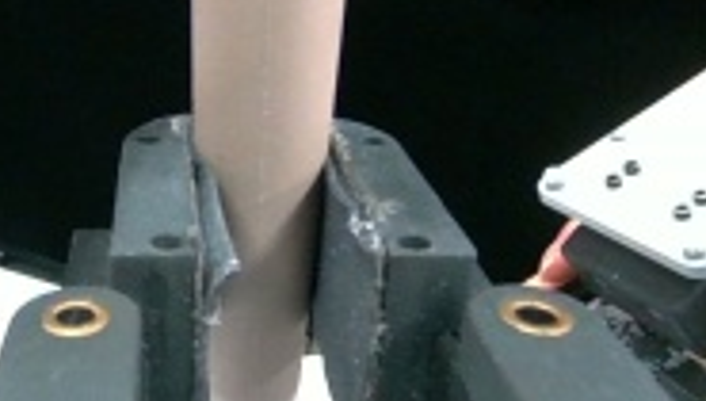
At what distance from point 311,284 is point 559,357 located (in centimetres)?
4.5

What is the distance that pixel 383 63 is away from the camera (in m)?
1.14

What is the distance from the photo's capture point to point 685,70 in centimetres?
110.2

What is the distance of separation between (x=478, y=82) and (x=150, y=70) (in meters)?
0.46

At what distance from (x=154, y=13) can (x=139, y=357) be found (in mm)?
1131

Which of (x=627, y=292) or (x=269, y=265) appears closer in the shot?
(x=269, y=265)

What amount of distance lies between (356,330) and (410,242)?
11 millimetres

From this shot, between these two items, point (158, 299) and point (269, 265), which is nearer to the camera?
point (158, 299)

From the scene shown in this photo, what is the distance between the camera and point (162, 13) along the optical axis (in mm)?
1129

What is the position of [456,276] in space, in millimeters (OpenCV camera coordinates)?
(9, 7, 82)

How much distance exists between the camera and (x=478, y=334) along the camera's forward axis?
0.07 m

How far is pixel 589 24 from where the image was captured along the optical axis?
108.9cm

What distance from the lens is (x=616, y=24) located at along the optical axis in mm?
1086

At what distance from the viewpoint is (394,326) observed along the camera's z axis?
8.3 cm

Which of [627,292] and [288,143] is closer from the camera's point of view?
[288,143]

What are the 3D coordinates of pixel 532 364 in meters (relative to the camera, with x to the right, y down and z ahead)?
(0.013, 0.013, 0.070)

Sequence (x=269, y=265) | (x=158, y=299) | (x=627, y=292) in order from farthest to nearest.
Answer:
(x=627, y=292), (x=269, y=265), (x=158, y=299)

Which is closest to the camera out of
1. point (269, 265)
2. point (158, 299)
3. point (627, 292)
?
point (158, 299)

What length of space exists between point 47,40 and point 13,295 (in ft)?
2.43

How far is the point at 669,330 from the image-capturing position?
26.1 cm

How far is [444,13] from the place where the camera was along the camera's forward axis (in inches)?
43.33

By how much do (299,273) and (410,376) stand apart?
0.98 inches

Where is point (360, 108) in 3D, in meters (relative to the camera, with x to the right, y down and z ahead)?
(0.007, -0.129, 1.175)
